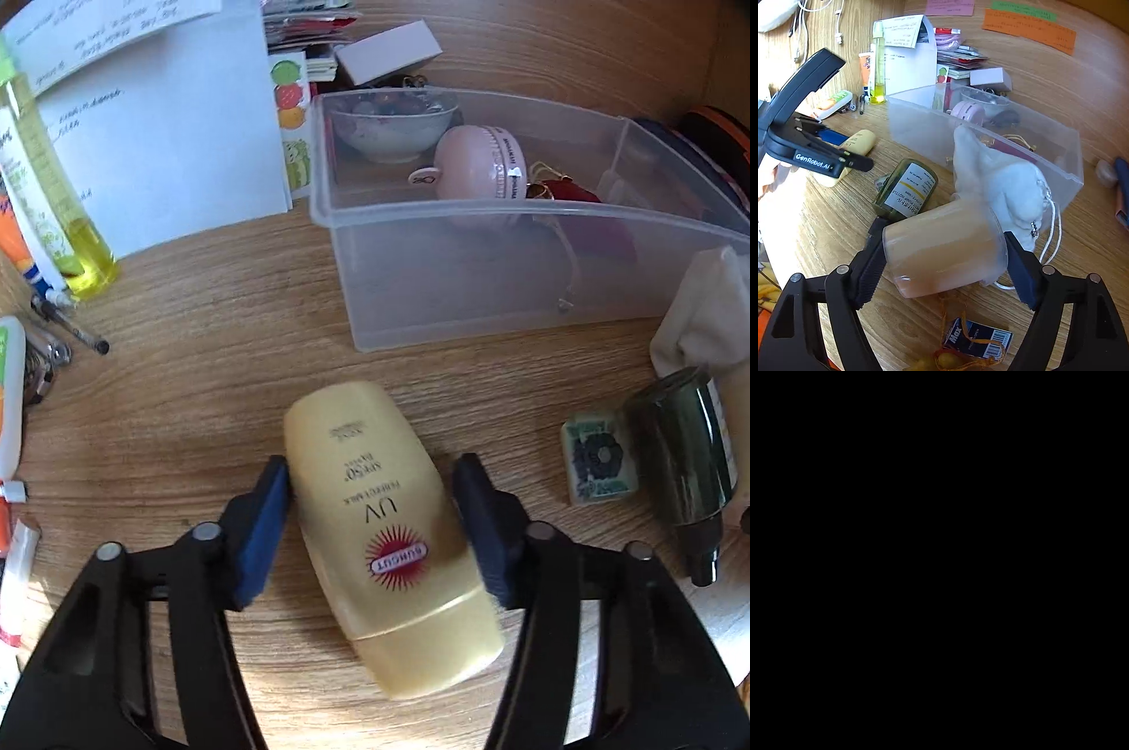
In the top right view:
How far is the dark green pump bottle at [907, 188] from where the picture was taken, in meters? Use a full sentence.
The dark green pump bottle at [907, 188] sits 0.136m from the camera.

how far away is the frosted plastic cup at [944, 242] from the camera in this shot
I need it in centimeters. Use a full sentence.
The frosted plastic cup at [944, 242] lies at roughly 9.1cm from the camera.

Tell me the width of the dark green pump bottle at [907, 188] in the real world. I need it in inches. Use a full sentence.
The breadth of the dark green pump bottle at [907, 188] is about 1.6in.

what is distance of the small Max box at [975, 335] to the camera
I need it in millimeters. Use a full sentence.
The distance from the camera to the small Max box at [975, 335] is 93mm.

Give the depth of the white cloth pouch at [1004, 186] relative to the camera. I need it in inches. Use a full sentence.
The white cloth pouch at [1004, 186] appears at a camera distance of 4.5in.

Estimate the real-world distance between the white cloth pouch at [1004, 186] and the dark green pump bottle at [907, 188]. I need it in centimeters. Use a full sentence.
A straight line from the white cloth pouch at [1004, 186] to the dark green pump bottle at [907, 188] would be 7.3cm long.

